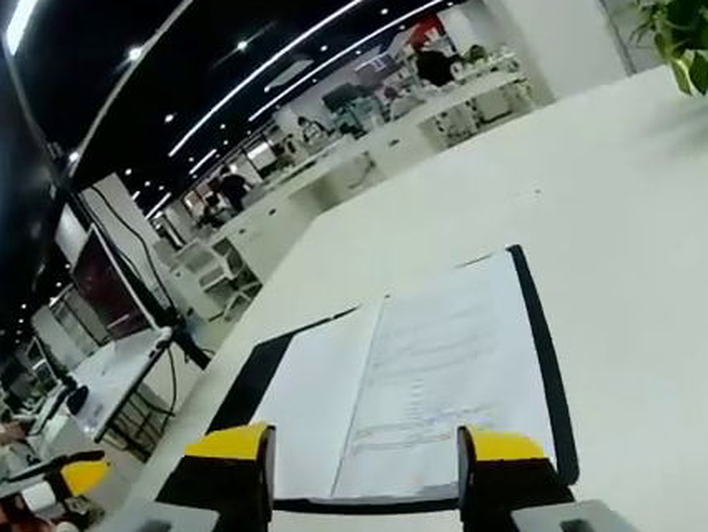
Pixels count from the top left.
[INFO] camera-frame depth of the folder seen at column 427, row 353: 34.9 cm
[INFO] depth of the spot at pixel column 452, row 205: 66.2 cm
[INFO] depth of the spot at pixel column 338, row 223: 103.6 cm
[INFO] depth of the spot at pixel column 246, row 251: 296.0 cm
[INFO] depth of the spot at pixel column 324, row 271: 76.1 cm
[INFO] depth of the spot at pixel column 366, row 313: 49.3 cm
